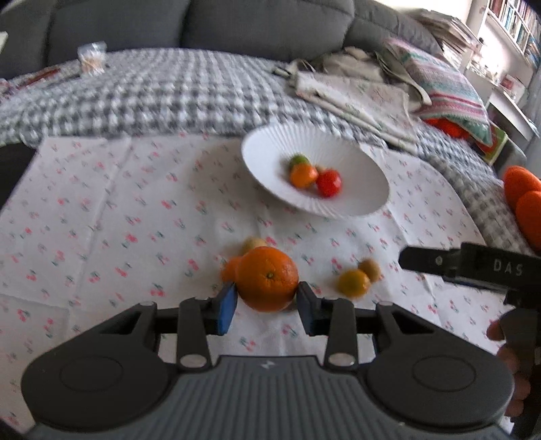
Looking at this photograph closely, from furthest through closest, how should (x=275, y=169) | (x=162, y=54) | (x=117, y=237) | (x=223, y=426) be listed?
1. (x=162, y=54)
2. (x=275, y=169)
3. (x=117, y=237)
4. (x=223, y=426)

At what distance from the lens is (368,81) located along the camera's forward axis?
554 mm

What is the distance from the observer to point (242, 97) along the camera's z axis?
0.411m

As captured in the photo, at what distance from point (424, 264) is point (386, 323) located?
0.351ft

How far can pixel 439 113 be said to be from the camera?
21.47 inches

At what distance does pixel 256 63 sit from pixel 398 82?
43.5 centimetres

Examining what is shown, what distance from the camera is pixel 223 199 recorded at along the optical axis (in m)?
0.305

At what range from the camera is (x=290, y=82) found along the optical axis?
523 millimetres

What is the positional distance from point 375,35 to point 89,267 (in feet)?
3.757

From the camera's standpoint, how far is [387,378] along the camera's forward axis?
4.9cm

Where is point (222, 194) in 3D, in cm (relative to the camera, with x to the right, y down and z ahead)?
(-5.5, -4.1, 31.1)

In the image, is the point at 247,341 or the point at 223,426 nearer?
the point at 223,426

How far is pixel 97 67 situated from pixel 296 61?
0.575m

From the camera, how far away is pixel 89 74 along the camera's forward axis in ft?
1.299

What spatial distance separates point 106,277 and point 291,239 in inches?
8.08

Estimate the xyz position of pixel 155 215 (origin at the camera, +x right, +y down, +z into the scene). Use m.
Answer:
(-0.130, -0.014, 0.273)

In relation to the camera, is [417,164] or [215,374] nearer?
[215,374]

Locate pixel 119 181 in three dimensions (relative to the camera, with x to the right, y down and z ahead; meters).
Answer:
(-0.199, -0.063, 0.295)

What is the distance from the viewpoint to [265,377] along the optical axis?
2.14 inches

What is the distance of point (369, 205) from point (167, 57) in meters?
0.678

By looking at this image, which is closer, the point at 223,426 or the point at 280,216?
the point at 223,426

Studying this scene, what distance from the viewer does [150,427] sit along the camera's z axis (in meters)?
0.035

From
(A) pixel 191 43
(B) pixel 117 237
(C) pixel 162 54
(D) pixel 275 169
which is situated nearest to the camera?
(B) pixel 117 237
